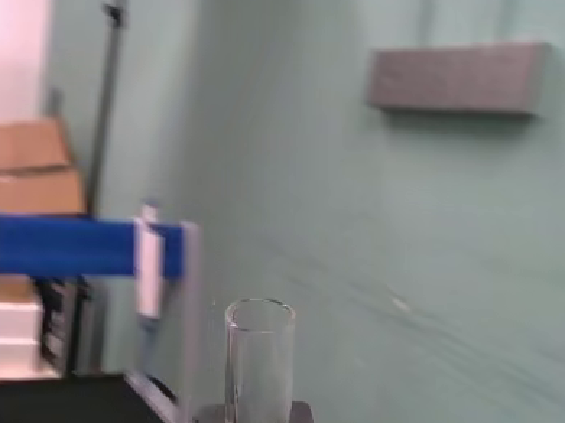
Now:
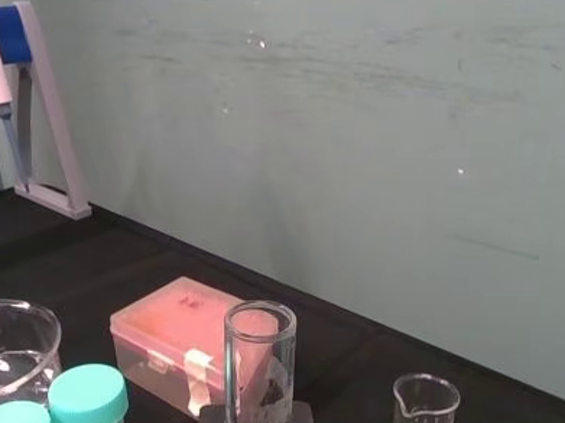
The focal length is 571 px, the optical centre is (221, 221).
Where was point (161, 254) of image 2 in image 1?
out of view
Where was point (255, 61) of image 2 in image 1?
[390, 319]
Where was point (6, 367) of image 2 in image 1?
out of view
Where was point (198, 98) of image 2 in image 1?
[321, 330]
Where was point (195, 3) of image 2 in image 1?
[341, 244]
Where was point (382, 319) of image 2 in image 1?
out of view
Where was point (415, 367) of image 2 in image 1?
out of view
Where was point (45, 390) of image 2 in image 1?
out of view
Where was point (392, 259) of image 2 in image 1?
out of view
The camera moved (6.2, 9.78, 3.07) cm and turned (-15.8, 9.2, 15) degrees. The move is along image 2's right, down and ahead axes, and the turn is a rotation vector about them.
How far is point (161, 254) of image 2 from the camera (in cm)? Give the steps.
Match in image 1: out of view, so can't triangulate
Depth by eye ≈ 65.7 cm
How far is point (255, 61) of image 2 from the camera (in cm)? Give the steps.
Match in image 1: (390, 319)
Lens distortion: small
Corrected for the turn = (390, 319) rotated by (15.8, -9.2, -15) degrees = (293, 127)
Shift in y = 127 - 61 = 66 px
Pixels from centre = 127 - 221 = -94 px
Depth = (focal length * move down - pixels from centre * move ahead) / shift = (571 * 9.78 - (-94) * 3.07) / 66 = (5584.38 - (-288.58)) / 66 = 5872.96 / 66 = 89.0 cm
